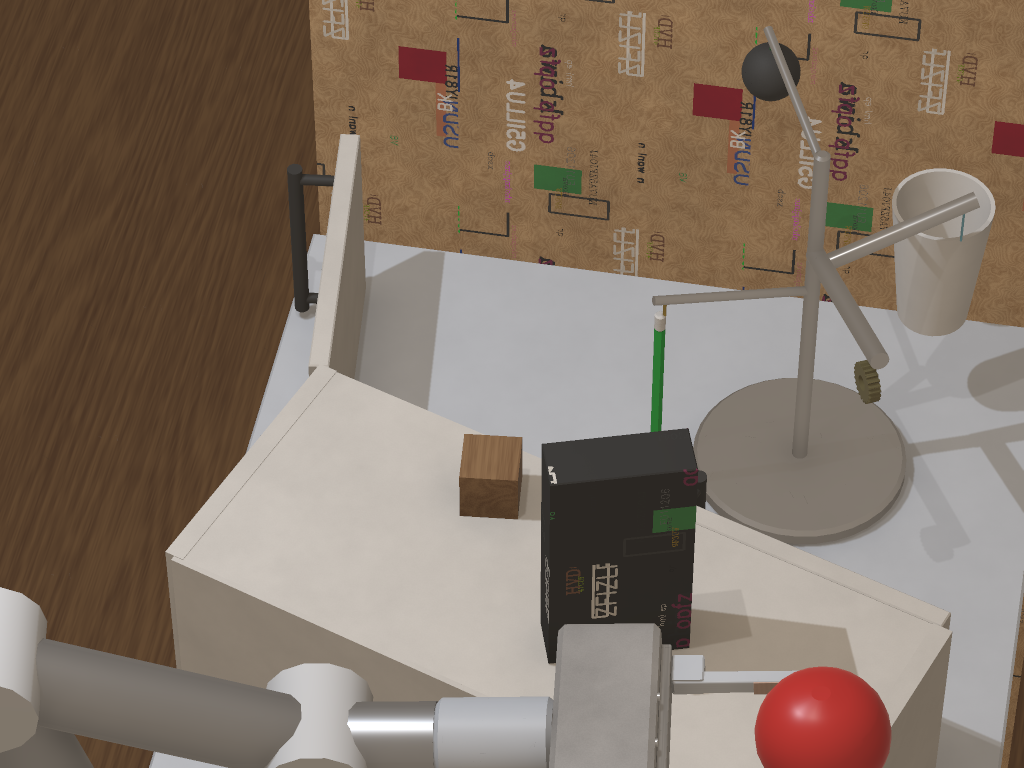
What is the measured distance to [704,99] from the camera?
2970 mm

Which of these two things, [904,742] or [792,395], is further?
[792,395]

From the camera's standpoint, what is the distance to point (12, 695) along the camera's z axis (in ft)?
7.33

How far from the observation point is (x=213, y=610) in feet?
8.68

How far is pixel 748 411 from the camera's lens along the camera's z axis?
2916mm

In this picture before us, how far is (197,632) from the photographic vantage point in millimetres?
2673

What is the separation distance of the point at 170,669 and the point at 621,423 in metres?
0.69

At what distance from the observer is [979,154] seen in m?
2.96

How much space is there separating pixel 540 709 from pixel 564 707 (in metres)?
0.01

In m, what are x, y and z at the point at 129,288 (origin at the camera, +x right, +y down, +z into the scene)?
(-0.393, -0.098, 4.200)

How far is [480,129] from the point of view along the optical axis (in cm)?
303.4

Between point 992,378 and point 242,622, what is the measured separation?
0.63 meters

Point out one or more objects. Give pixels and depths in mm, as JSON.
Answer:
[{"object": "gear", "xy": [867, 382], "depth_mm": 2655}, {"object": "box", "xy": [618, 533], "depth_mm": 2489}]

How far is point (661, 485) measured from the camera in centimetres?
246.2

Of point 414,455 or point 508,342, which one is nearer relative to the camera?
point 414,455

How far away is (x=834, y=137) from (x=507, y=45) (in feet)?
0.81

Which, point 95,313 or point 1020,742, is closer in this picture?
point 1020,742

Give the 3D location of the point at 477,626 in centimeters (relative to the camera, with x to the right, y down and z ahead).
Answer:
(-2.2, 15.4, 259.4)
